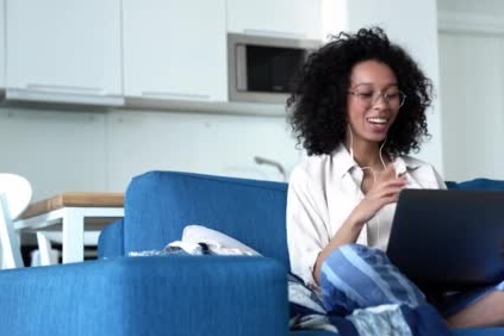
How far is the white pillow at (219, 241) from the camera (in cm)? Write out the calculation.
Edges: (166, 248), (255, 250)
Actual size ≈ 17.9 cm
Apparent size = √((255 - 166)² + (250 - 248)²) = 89 px
Focal length ≈ 950 px
Depth = focal length · actual size / apparent size = 950 · 17.9 / 89 = 191.1 cm
